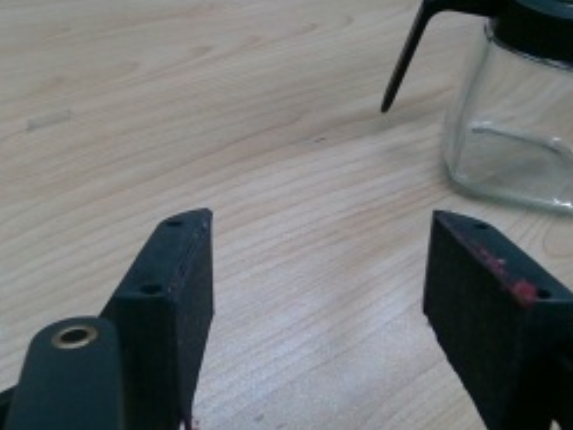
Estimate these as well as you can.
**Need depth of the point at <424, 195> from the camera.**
Its depth is about 22.6 centimetres.

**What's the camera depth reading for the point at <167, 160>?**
Looks like 22.8 centimetres.

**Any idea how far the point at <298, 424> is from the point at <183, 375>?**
Just about 7.5 centimetres.

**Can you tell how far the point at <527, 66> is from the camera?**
It's about 18.5 centimetres away.

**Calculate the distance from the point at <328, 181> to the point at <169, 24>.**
They're about 18.4 centimetres apart.

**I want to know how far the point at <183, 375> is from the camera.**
Its depth is about 7.8 centimetres.

